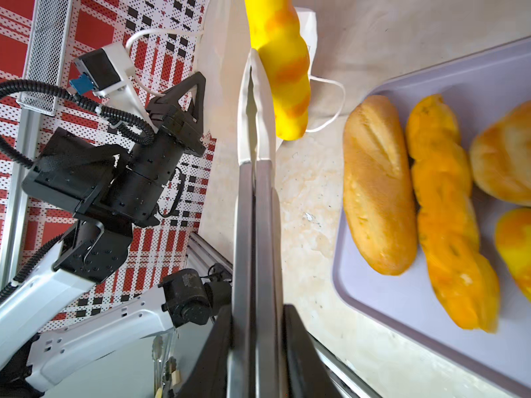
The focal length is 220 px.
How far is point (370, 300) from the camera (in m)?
0.270
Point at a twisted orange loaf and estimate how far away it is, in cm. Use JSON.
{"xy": [445, 213], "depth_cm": 19.6}
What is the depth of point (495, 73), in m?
0.208
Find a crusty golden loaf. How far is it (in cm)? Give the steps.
Pixel: (376, 186)
Opposite edges: (368, 96), (385, 274)
Span in the image = sqrt((385 - 368)^2 + (274 - 96)^2) = 179 px
Real span: about 19.3 cm
Depth = focal length * real span / span in the image = 220 * 19.3 / 179 = 23.7 cm
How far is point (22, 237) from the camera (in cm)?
50.7
